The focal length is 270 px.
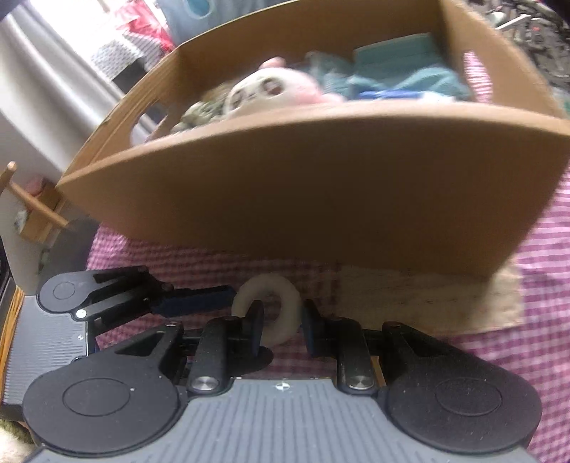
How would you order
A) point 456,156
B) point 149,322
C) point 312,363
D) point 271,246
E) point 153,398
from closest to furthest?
1. point 153,398
2. point 456,156
3. point 312,363
4. point 271,246
5. point 149,322

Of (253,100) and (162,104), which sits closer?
(253,100)

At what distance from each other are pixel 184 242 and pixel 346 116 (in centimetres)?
18.7

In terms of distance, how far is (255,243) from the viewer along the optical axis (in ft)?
0.586

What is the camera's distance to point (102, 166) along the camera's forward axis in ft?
0.443

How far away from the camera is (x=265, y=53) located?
28.7 centimetres

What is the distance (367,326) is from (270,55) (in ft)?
1.098

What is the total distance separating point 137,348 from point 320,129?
9.3cm

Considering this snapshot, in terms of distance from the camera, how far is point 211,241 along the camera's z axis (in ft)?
0.652

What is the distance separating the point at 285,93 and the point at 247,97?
0.033 metres

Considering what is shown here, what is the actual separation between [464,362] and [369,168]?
0.234ft

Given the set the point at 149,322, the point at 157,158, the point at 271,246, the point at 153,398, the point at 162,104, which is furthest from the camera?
the point at 162,104

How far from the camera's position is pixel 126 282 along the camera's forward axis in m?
0.158

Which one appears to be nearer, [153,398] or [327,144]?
[153,398]

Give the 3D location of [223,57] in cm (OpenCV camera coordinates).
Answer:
(-8.6, -26.0, 30.3)

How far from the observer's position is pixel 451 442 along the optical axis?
3.6 centimetres

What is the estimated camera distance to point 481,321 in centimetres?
12.2

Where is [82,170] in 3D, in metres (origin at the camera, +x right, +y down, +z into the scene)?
(-0.155, -0.055, 0.155)

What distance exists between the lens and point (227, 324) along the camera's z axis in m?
0.100

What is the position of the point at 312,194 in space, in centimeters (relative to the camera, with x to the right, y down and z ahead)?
(1.2, -2.0, 11.1)

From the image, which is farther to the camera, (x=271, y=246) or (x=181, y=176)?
(x=271, y=246)

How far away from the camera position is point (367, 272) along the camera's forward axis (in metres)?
0.164

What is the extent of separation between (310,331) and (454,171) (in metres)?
0.083
